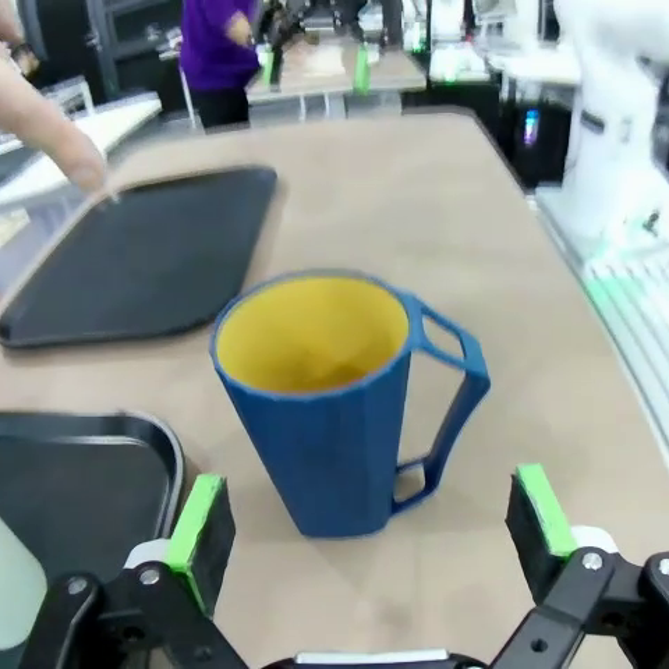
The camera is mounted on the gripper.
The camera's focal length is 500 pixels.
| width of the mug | 10 cm |
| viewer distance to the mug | 16 cm |
